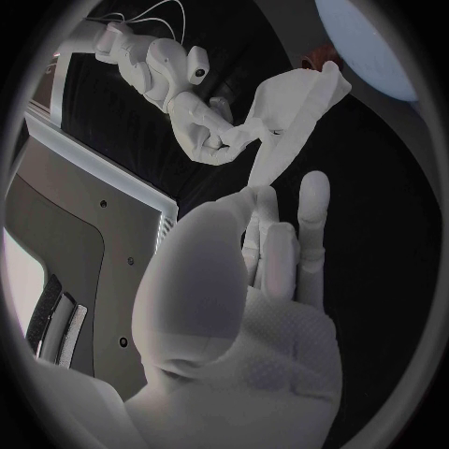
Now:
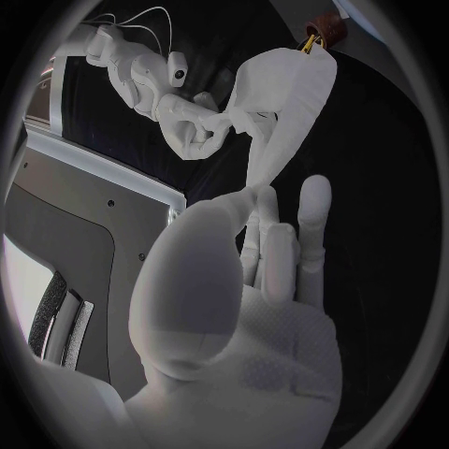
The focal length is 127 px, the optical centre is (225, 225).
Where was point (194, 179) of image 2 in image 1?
[186, 188]
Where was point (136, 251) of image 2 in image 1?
[125, 254]
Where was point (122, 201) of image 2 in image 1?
[114, 203]
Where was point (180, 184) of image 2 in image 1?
[173, 192]
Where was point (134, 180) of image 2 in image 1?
[127, 182]
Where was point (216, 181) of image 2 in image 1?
[208, 194]
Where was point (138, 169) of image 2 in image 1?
[133, 172]
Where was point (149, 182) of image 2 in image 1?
[142, 187]
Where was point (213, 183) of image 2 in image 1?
[205, 196]
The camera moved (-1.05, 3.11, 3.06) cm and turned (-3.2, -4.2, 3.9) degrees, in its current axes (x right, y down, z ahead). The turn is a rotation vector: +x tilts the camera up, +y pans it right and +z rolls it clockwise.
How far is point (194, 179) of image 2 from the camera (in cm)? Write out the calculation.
Match in image 1: (186, 188)
Lens distortion: too large to triangulate
Depth by eye: about 141.4 cm
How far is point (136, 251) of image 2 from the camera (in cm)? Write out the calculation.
Match in image 1: (125, 254)
Lens distortion: too large to triangulate
Depth by eye: about 97.8 cm
